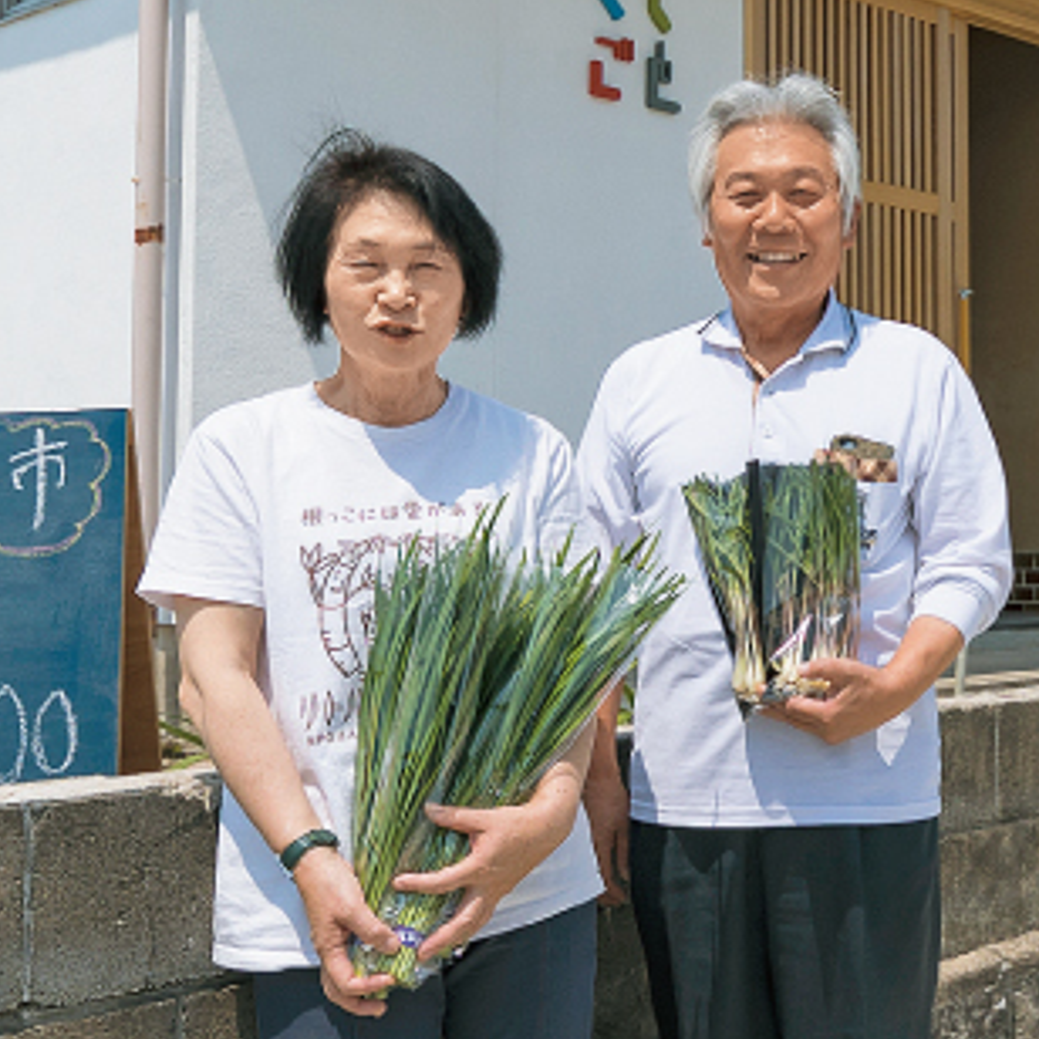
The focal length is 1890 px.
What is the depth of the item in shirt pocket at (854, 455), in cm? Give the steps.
Edge pixels: (812, 456), (897, 476)
Actual span ≈ 12.4 cm
Span in pixels = √((897 - 812)² + (476 - 456)²) = 87 px
Depth = focal length · actual span / span in pixels = 1890 · 12.4 / 87 = 269.4 cm
